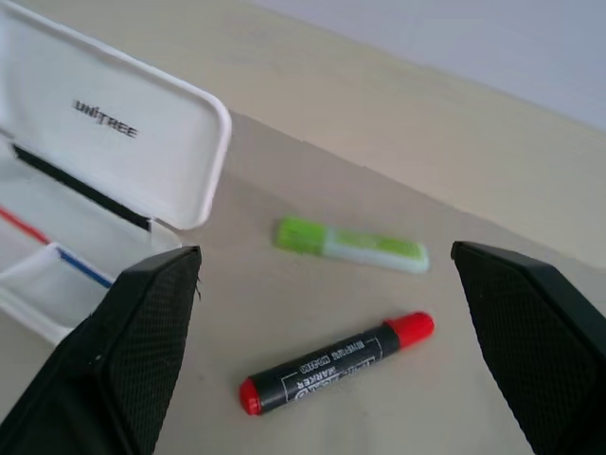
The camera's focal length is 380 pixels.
[request] Estimate how far from the lens the red marker at (335, 365) is. Use m.
[reply] 0.202 m
[request] For the log: distance between the red marker at (335, 365) and the lime-green highlighter at (351, 245) (m)?
[reply] 0.095 m
[request] Can you tell me which is farther away, the point at (490, 285) or the lime-green highlighter at (351, 245)?
[reply] the lime-green highlighter at (351, 245)
[request] Tell me the distance between the point at (499, 354) and the point at (113, 87). Use m.
[reply] 0.263 m
[request] Distance from camera to the point at (341, 359) minus distance to the point at (489, 360): what is it (m)?
[reply] 0.121 m
